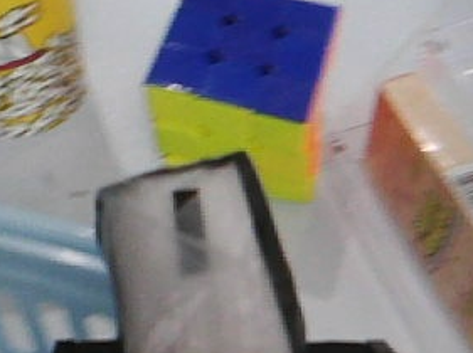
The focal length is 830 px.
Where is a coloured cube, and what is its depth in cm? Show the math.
Pixel: (238, 69)
Edge pixels: (152, 67), (319, 105)
Size in pixels = sqrt((319 - 152)**2 + (105 - 67)**2) = 171 px
Actual size ~ 8.9 cm
Distance = focal length * actual size / size in pixels = 830 * 8.9 / 171 = 43.2 cm
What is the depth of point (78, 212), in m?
0.491
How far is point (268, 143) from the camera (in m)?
0.438
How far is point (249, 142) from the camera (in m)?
0.441
